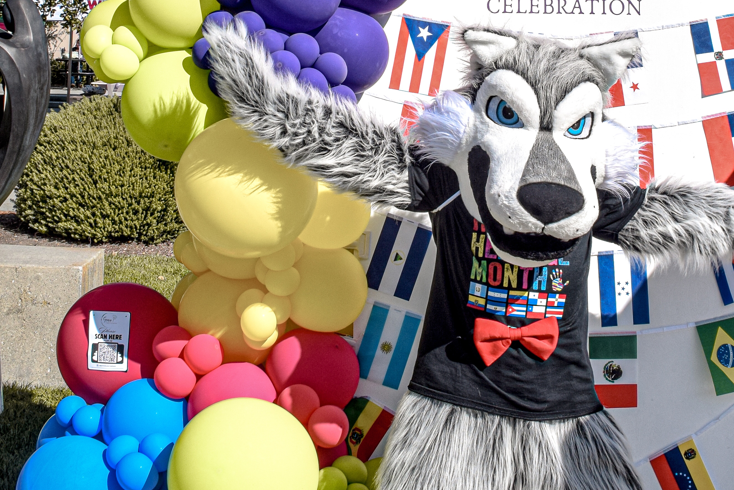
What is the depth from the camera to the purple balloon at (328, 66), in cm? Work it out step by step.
Edges: (319, 55), (343, 81)
Physical span parallel to the image plane ≈ 11.0 cm
Apparent span = sqrt((343 - 319)^2 + (81 - 55)^2) = 35 px
Focal length ≈ 1000 px
Distance from the camera = focal length * physical span / apparent span = 1000 * 11.0 / 35 = 314.3 cm
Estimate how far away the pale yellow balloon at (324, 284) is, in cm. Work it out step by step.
Edges: (328, 249), (328, 331)
Physical span parallel to the image plane ≈ 26.6 cm
Apparent span = 331 - 249 = 82 px
Distance from the camera = focal length * physical span / apparent span = 1000 * 26.6 / 82 = 324.4 cm
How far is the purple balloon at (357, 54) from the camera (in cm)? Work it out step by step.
Edges: (333, 14), (380, 77)
Physical span parallel to the image plane ≈ 24.0 cm
Apparent span = sqrt((380 - 333)^2 + (77 - 14)^2) = 79 px
Distance from the camera = focal length * physical span / apparent span = 1000 * 24.0 / 79 = 303.8 cm
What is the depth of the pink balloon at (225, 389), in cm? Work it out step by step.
Edges: (187, 409), (276, 391)
Physical span parallel to the image plane ≈ 28.4 cm
Apparent span = sqrt((276 - 187)^2 + (409 - 391)^2) = 91 px
Distance from the camera = focal length * physical span / apparent span = 1000 * 28.4 / 91 = 312.1 cm
